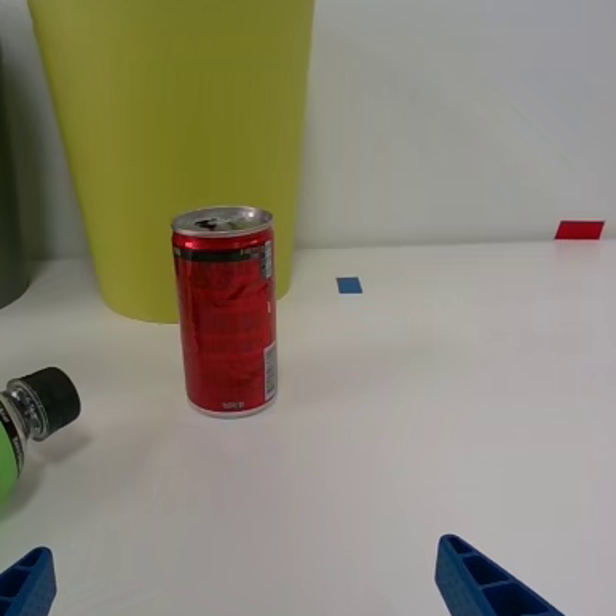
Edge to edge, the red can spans 2.0 in.
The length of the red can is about 4.4 in.
